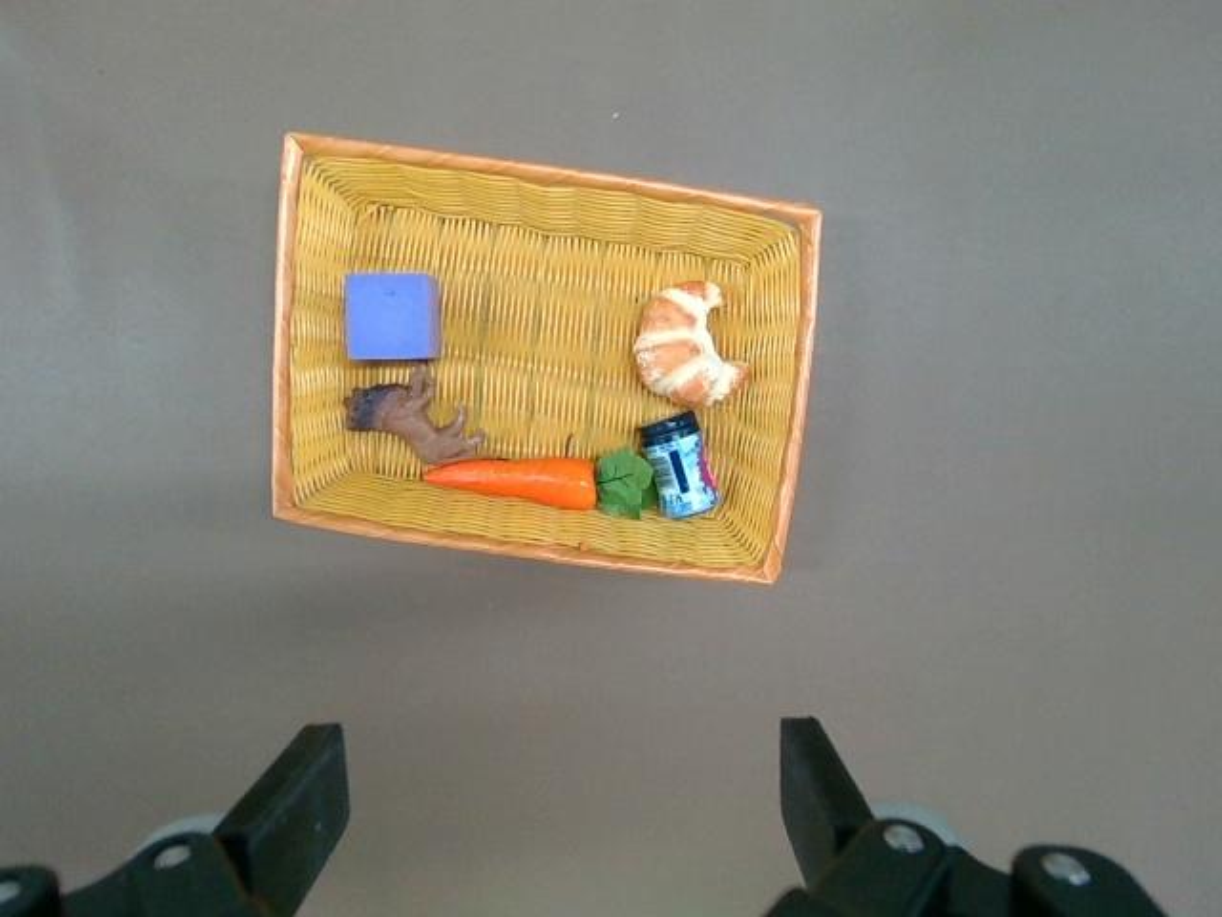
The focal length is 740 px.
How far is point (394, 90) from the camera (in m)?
0.58
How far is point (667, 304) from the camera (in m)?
0.57
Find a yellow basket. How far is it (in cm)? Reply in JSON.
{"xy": [548, 258], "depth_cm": 59.2}
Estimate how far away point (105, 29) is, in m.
0.57
